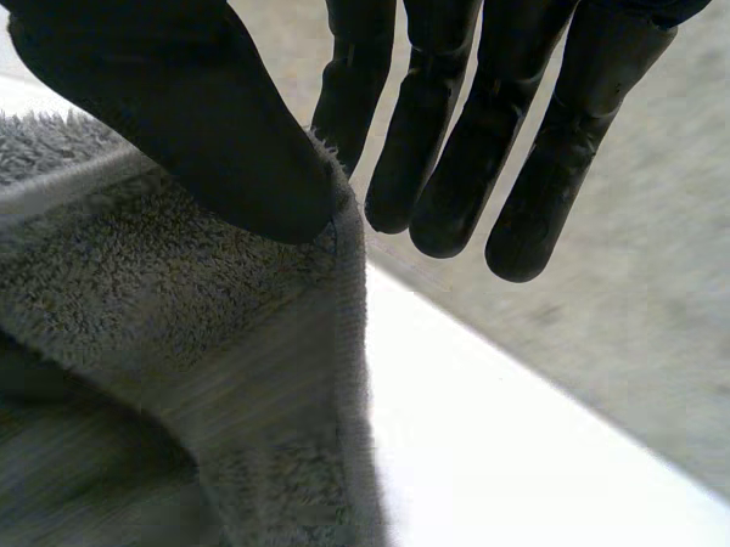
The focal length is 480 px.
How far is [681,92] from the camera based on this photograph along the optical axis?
51.3cm

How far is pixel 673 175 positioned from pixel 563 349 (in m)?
0.235

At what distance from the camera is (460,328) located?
2.056 feet

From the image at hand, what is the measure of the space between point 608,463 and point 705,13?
0.487m

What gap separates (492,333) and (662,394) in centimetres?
20.5

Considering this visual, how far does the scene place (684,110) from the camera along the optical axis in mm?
514

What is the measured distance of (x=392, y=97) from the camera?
0.663 meters

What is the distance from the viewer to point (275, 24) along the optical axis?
736mm

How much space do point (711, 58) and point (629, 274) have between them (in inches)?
9.58

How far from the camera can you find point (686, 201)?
0.520 m

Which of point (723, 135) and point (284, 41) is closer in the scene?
point (723, 135)

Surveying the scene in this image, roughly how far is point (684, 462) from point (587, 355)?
0.157 meters

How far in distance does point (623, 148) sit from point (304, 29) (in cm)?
47.9

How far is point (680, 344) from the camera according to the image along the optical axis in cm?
53.6

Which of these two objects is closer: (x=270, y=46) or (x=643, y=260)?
(x=643, y=260)

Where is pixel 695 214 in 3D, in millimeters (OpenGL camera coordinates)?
(363, 65, -518)

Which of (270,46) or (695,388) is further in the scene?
(270,46)

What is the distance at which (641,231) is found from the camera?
21.38 inches

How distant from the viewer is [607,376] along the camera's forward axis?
57.3 centimetres

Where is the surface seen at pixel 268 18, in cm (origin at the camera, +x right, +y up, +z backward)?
(-15.1, 39.8, -74.0)

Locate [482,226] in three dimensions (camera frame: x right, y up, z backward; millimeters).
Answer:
(154, 61, -626)
